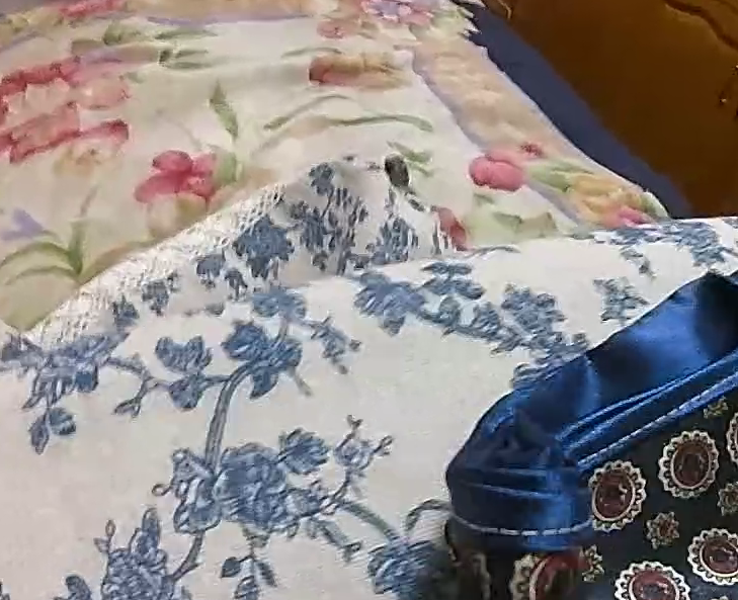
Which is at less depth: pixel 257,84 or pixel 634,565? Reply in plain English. Pretty sure it's pixel 634,565.
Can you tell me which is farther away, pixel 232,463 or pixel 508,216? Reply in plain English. It's pixel 508,216.
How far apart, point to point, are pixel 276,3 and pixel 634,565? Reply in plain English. I'd say 1.077 meters.
